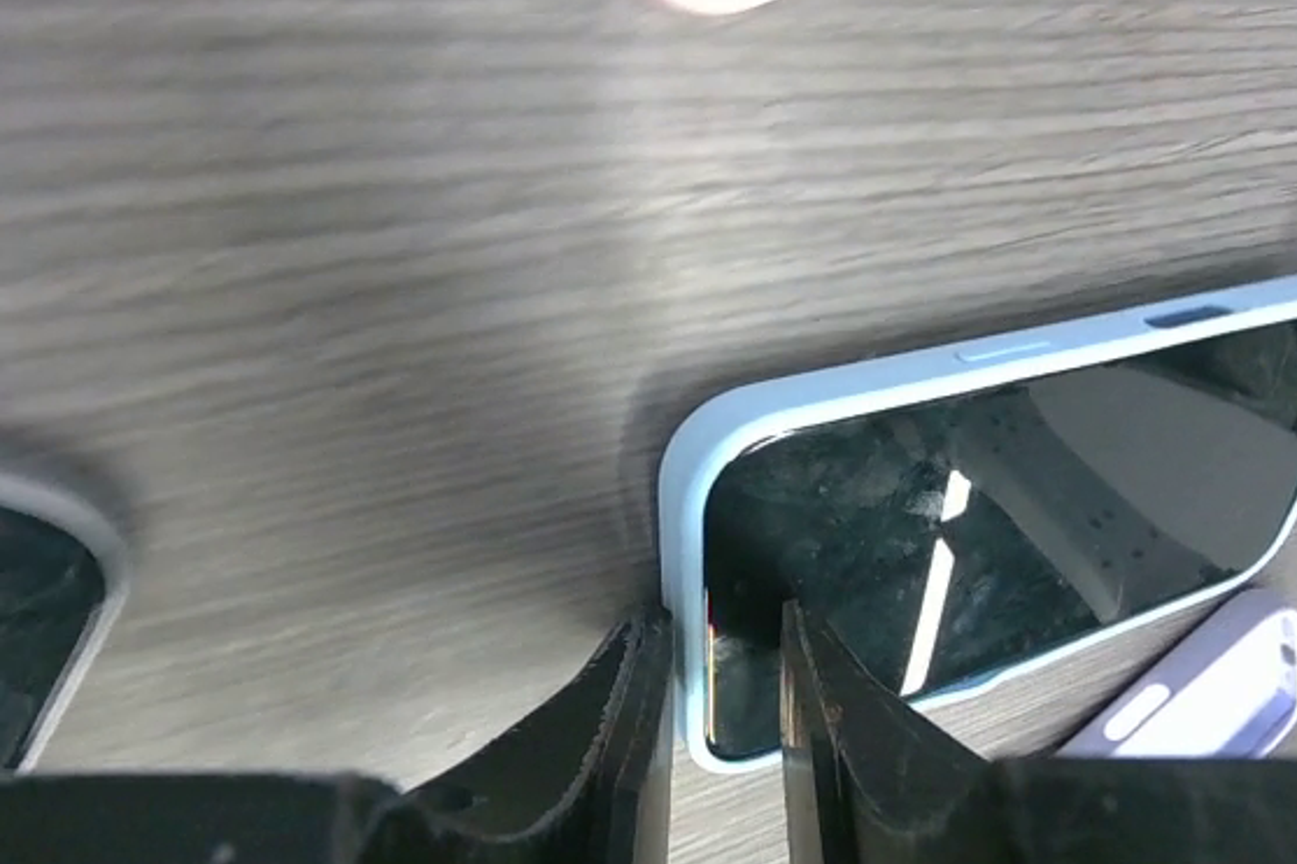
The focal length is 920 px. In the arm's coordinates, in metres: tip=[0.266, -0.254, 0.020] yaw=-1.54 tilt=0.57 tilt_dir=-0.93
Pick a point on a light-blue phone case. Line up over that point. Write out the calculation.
Light-blue phone case: at (685, 499)
Spot straight below the gripper: (726, 615)
Error right in the picture ~ -0.008 m
Error up in the picture ~ 0.028 m
Picture right, in the arm's axes = (cos(yaw), sin(yaw)) = (cos(-1.54), sin(-1.54)) = (0.031, -1.000)
Picture up, in the arm's axes = (-sin(yaw), cos(yaw)) = (1.000, 0.031)
Move = error right * picture right + error up * picture up = -0.008 * (0.031, -1.000) + 0.028 * (1.000, 0.031) = (0.028, 0.009) m
New position = tip + move = (0.266, -0.254) + (0.028, 0.009) = (0.294, -0.245) m
Distance to move = sqrt(0.028**2 + 0.009**2) = 0.029 m
Lined up to begin with (within 0.02 m)? 0.029 >= 0.02, so no
